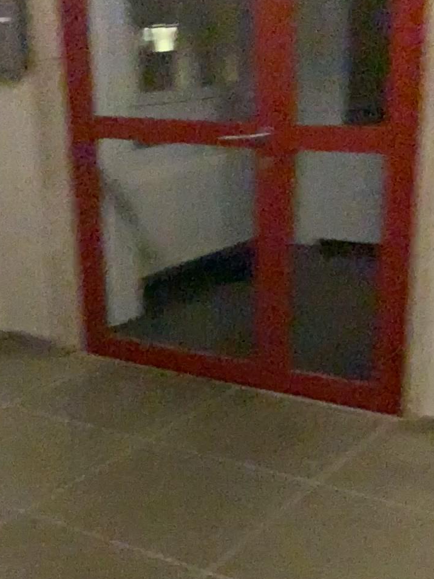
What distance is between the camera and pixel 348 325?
14.9ft

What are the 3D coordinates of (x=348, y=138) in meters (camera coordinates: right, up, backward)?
(0.49, 0.55, -3.65)

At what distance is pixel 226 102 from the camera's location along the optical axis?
4727mm

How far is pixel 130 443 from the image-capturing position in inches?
141

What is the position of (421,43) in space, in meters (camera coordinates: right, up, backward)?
(0.70, 0.84, -3.42)

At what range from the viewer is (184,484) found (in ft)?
10.6

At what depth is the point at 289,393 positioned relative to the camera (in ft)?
12.9

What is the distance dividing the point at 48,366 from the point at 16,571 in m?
1.76

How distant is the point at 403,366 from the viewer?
12.2 ft

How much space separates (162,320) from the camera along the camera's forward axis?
4.91 m

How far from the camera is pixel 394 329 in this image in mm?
3677

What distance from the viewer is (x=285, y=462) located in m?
3.39

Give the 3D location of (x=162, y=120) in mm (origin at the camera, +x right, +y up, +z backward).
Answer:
(-236, 724, -4272)
